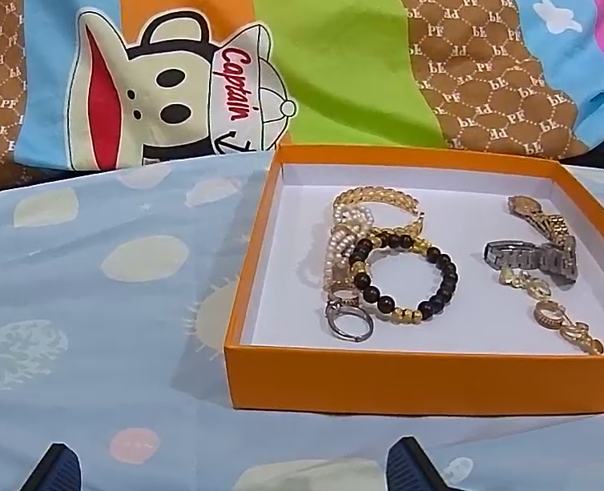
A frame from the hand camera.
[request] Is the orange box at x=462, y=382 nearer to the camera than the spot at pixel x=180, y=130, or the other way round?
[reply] The orange box at x=462, y=382
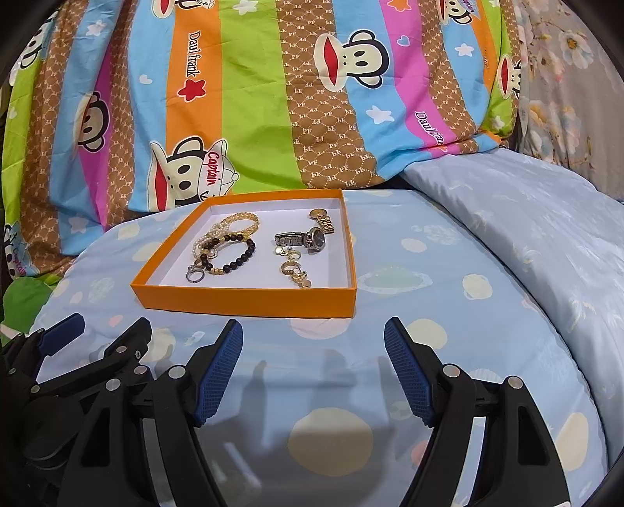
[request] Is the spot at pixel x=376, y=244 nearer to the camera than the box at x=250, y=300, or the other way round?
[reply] The box at x=250, y=300
